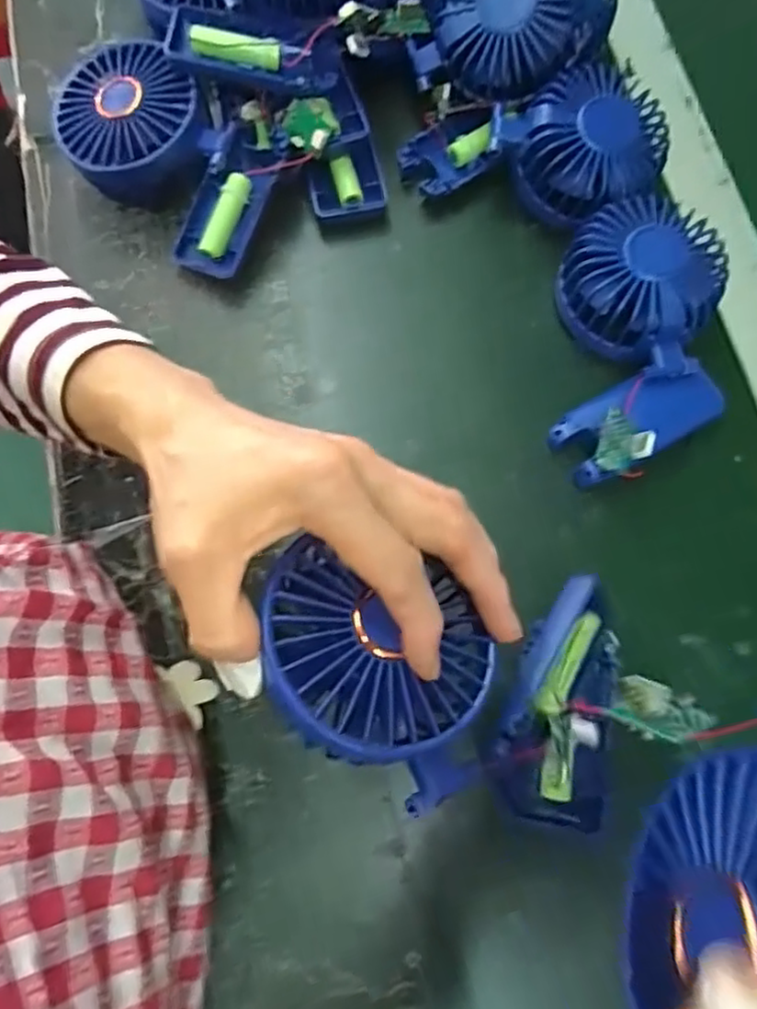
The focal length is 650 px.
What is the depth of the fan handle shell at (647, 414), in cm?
35.9
